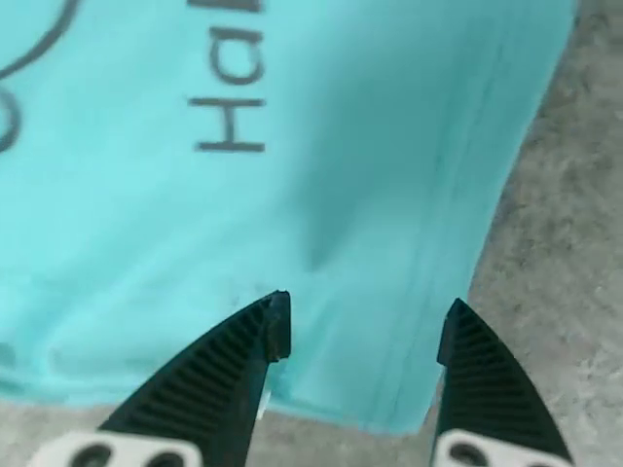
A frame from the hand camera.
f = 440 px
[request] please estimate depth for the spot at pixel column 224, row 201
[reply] about 12.9 cm
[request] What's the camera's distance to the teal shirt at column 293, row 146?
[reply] about 12.1 cm
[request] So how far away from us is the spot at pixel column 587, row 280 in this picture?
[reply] about 14.2 cm
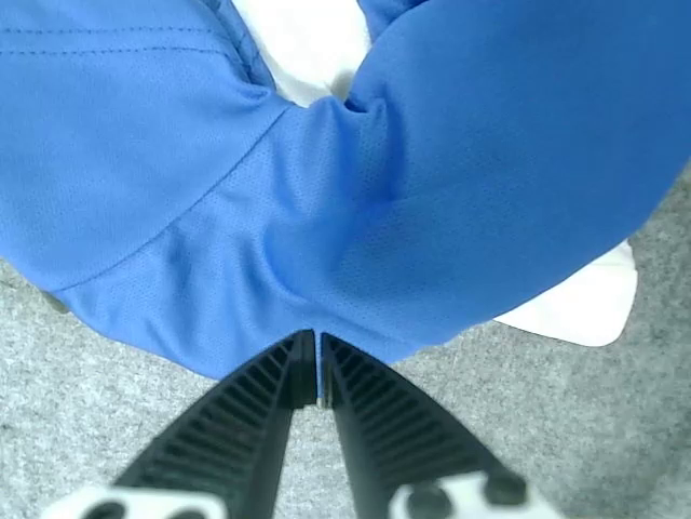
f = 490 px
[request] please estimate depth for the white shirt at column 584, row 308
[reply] about 18.3 cm
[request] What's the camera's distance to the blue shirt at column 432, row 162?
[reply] about 12.5 cm
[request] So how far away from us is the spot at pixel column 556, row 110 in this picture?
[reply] about 12.8 cm
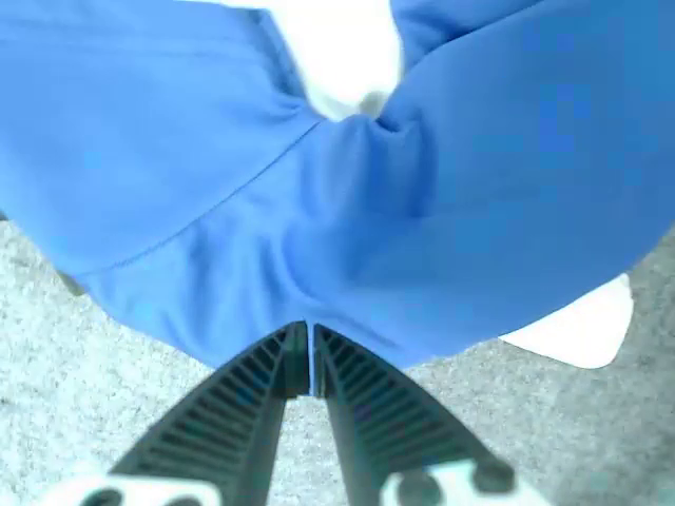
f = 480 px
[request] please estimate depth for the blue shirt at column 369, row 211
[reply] about 14.7 cm
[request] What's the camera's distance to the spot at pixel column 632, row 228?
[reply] about 15.1 cm
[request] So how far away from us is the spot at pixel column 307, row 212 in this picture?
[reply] about 16.4 cm
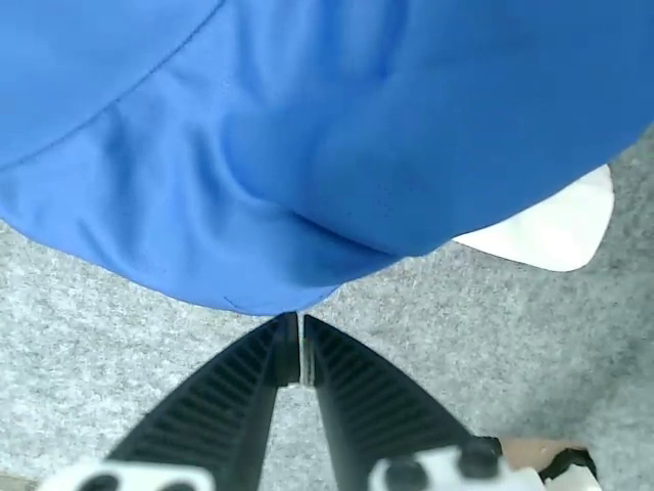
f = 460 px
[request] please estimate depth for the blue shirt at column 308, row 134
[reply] about 11.5 cm
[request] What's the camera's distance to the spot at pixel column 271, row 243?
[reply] about 13.4 cm
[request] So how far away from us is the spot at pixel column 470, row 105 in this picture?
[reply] about 10.5 cm
